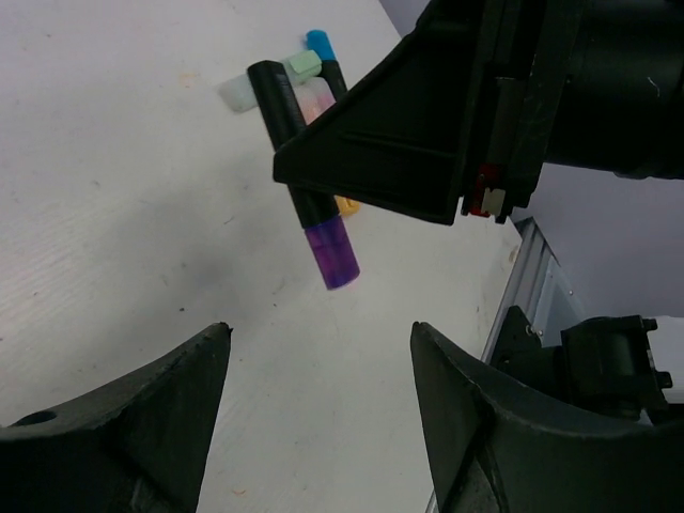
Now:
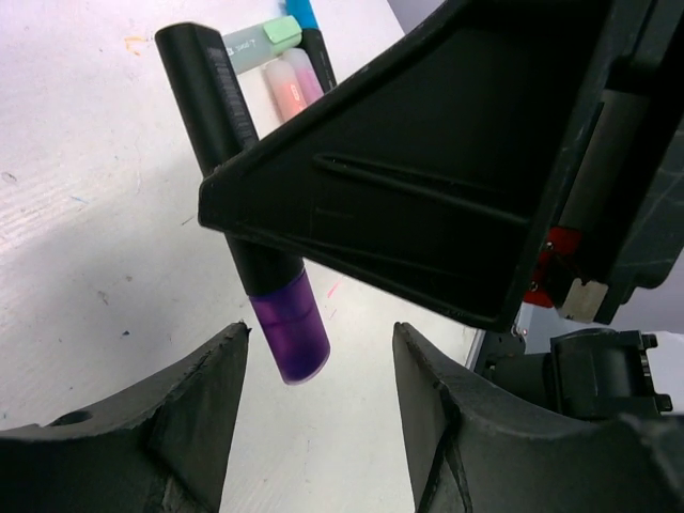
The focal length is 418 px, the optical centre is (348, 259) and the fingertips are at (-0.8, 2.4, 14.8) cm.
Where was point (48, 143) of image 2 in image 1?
[123, 158]
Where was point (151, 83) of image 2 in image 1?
[198, 109]
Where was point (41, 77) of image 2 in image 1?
[118, 108]
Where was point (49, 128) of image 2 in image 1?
[124, 147]
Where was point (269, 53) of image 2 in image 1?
[295, 82]
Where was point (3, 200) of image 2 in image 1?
[92, 201]
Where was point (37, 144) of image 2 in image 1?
[115, 159]
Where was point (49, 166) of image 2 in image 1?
[125, 175]
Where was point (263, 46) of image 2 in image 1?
[289, 76]
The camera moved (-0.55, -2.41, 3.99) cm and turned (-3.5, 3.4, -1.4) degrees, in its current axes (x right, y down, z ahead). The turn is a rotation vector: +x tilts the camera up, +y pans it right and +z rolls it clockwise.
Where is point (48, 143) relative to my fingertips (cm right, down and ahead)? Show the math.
Same point in image 1: (123, 158)
Lens distortion: small
With the camera's turn undone = (123, 158) rotated by (3.5, -3.4, 1.4) degrees = (89, 120)
Disparity in x = 89 - 48 = 41 px
Pixels from centre = 89 - 348 = -259 px
Depth = (focal length * move right - pixels from centre * move ahead) / disparity = (418 * (-0.55) - (-259) * 3.99) / 41 = (-229.9 - (-1033.41)) / 41 = 803.51 / 41 = 19.6 cm
Right of the camera ≈ -14.3 cm
Down from the camera ≈ -5.5 cm
Offset = (right, down, depth) - fingertips = (-14.3, -5.5, 19.6) - (-0.8, 2.4, 14.8) = (-13.5, -7.9, 4.8) cm
Would the fingertips close on that exact spot? no
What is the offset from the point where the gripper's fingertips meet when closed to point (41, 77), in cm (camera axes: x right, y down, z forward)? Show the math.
Same point in image 1: (118, 108)
Lens distortion: small
With the camera's turn undone = (118, 108) rotated by (3.5, -3.4, 1.4) degrees = (82, 66)
Disparity in x = 82 - 41 = 41 px
Pixels from centre = 82 - 348 = -266 px
Depth = (focal length * move right - pixels from centre * move ahead) / disparity = (418 * (-0.55) - (-266) * 3.99) / 41 = (-229.9 - (-1061.34)) / 41 = 831.44 / 41 = 20.3 cm
Right of the camera ≈ -15.2 cm
Down from the camera ≈ -8.9 cm
Offset = (right, down, depth) - fingertips = (-15.2, -8.9, 20.3) - (-0.8, 2.4, 14.8) = (-14.4, -11.3, 5.5) cm
Would the fingertips close on that exact spot? no
